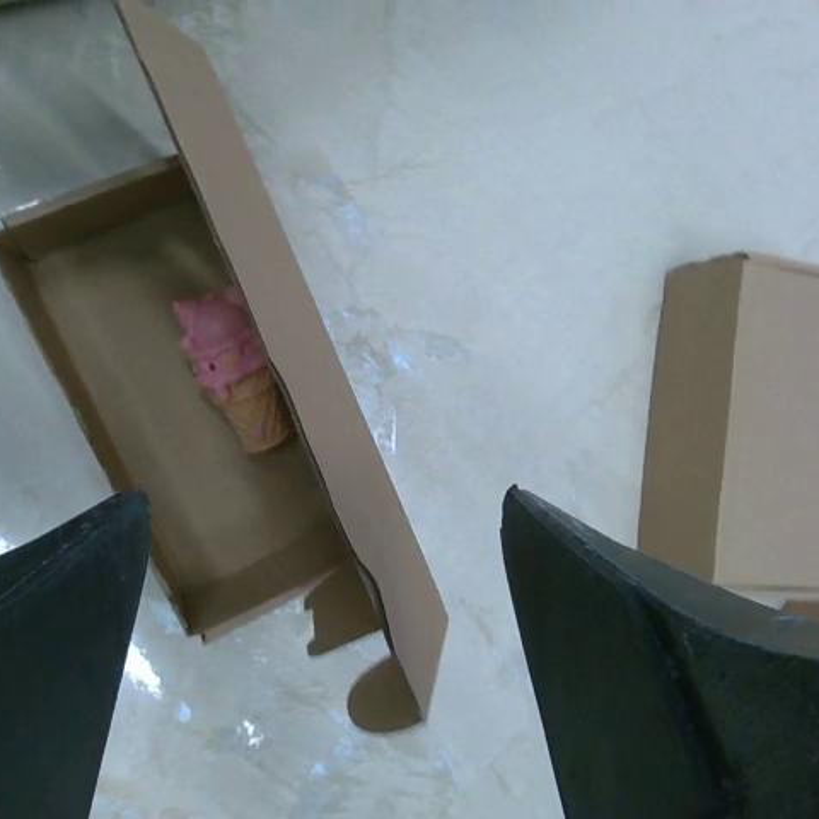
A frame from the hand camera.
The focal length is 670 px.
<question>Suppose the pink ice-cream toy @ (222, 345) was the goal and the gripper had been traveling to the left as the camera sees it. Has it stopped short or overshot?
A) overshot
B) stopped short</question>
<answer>B) stopped short</answer>
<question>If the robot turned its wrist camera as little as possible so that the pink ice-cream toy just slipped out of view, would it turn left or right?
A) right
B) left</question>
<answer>A) right</answer>
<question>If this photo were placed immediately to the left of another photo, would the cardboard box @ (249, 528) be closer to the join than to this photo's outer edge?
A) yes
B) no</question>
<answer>B) no</answer>
